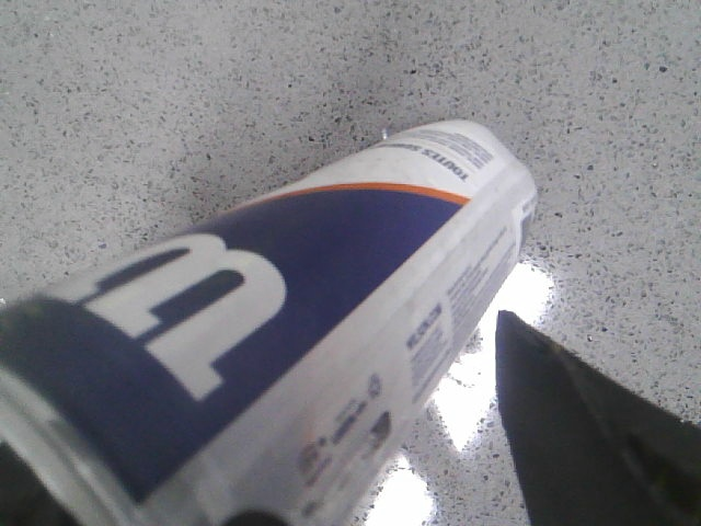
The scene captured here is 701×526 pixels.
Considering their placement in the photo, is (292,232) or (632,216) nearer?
(292,232)

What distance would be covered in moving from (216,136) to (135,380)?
0.761ft

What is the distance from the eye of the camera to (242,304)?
80 millimetres

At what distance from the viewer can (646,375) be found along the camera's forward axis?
250mm

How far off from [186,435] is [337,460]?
3.2 centimetres

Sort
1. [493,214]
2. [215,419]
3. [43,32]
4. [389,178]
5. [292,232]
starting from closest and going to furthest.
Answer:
1. [215,419]
2. [292,232]
3. [389,178]
4. [493,214]
5. [43,32]

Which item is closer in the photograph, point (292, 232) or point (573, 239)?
point (292, 232)

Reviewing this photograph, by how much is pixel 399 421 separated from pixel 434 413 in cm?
14.9

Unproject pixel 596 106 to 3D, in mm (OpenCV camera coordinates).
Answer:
(117, -63, 259)

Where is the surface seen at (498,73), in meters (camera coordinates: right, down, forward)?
(0.072, -0.081, 0.265)

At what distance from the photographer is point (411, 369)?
0.117 metres

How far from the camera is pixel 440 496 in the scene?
0.839 ft

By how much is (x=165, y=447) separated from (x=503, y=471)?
231 mm

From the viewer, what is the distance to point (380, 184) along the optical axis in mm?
142

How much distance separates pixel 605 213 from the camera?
0.840 ft

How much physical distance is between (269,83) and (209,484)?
0.798 ft

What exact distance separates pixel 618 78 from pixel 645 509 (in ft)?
0.784

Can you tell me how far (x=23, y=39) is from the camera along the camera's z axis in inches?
11.62

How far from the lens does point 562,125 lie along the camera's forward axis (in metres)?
0.260

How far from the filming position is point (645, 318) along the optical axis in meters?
0.251

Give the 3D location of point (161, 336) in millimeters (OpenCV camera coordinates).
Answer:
(-24, 13, 69)

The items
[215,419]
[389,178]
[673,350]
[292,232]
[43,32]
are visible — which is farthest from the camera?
[43,32]

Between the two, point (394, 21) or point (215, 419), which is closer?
point (215, 419)
